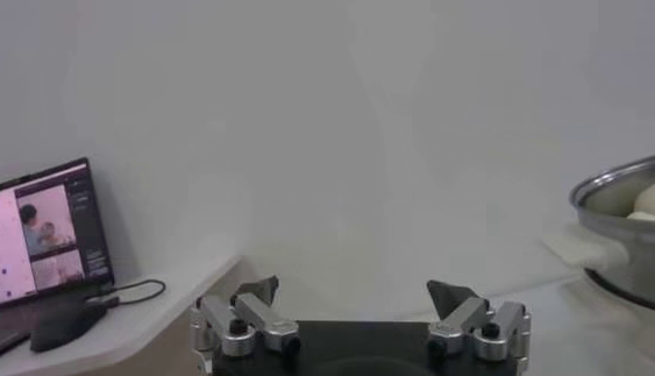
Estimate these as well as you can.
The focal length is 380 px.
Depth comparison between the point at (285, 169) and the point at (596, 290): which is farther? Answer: the point at (285, 169)
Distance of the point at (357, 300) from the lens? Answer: 72.1cm
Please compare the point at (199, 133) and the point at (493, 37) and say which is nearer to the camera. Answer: the point at (493, 37)
